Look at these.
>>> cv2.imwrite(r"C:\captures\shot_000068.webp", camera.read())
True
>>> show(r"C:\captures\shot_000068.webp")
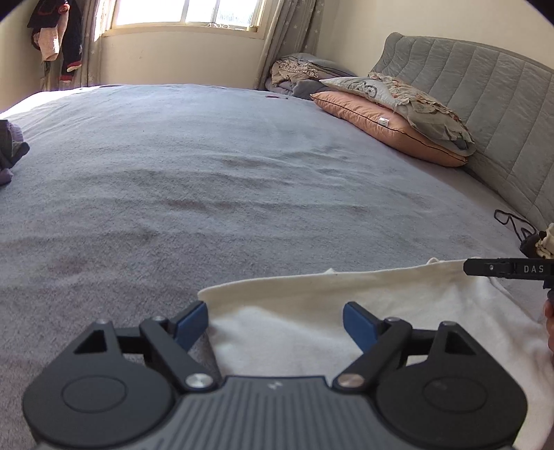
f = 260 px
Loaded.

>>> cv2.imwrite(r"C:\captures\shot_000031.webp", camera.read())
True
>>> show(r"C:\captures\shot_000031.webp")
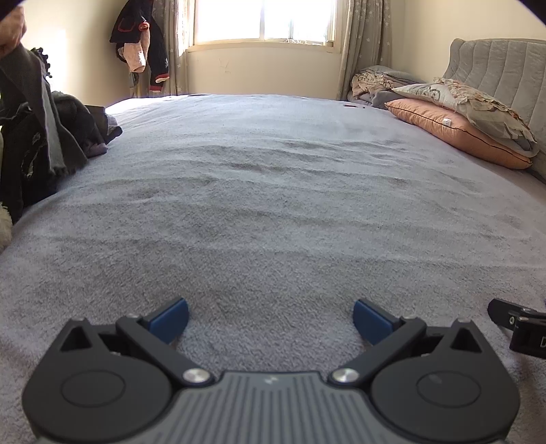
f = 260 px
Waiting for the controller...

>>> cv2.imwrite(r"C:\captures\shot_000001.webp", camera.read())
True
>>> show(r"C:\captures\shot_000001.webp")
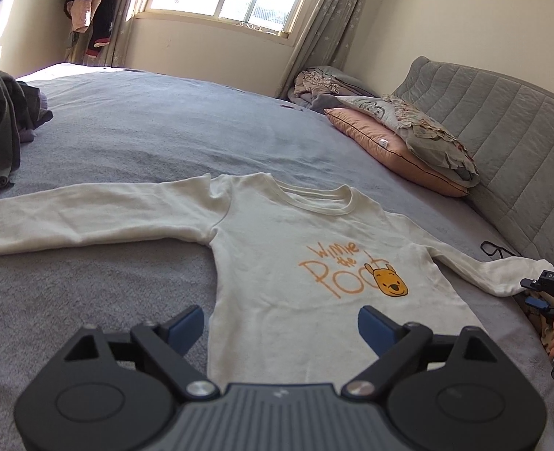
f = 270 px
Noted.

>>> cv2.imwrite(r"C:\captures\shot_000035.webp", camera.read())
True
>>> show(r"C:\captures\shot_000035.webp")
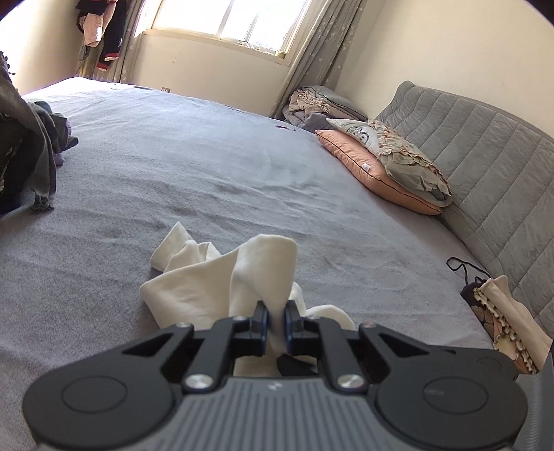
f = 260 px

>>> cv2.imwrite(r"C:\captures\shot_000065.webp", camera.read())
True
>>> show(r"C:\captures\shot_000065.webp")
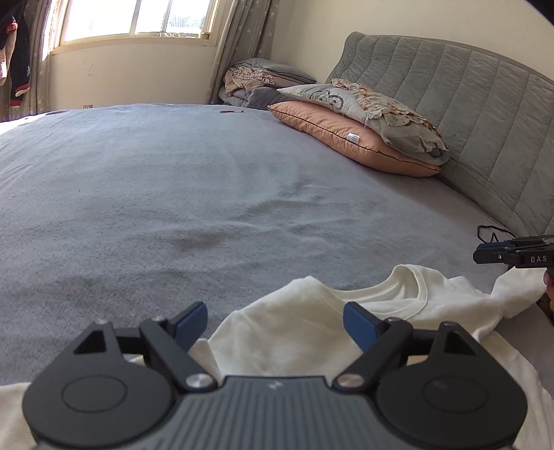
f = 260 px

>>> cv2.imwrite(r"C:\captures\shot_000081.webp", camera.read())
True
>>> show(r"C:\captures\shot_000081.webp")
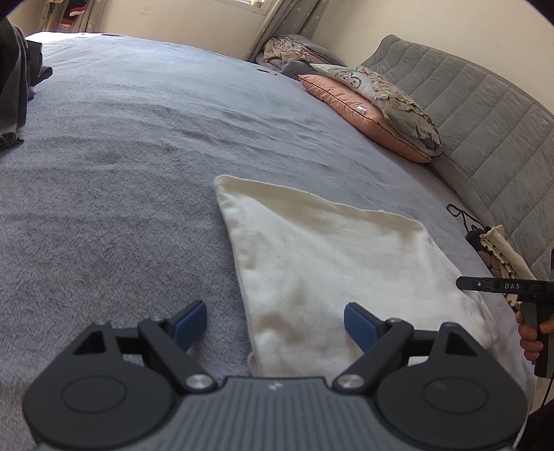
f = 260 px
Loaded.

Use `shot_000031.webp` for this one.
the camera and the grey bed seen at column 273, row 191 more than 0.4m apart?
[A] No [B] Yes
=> A
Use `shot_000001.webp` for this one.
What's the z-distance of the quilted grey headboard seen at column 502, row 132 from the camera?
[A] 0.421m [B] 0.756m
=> B
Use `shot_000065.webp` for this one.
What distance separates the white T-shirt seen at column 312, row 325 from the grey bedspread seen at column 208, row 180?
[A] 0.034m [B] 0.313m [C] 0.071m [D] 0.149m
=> B
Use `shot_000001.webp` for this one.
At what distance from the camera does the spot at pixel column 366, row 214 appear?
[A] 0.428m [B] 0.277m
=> A
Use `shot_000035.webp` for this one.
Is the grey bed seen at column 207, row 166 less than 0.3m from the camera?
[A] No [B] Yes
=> A
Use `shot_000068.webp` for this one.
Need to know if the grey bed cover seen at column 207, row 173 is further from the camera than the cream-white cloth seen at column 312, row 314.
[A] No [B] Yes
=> B
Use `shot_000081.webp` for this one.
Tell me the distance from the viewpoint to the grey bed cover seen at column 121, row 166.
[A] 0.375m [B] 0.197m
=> B
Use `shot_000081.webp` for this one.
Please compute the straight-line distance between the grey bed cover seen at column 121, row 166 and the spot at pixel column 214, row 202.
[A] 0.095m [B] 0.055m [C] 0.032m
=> A
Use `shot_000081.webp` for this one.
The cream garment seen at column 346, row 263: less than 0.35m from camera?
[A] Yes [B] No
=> A
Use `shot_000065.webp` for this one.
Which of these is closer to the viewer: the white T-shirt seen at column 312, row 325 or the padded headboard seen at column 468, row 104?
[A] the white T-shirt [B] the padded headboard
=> A
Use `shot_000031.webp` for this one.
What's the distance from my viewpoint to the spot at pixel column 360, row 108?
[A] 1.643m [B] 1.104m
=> B
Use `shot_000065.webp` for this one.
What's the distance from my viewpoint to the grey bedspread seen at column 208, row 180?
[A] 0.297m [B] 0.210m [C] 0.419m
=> C
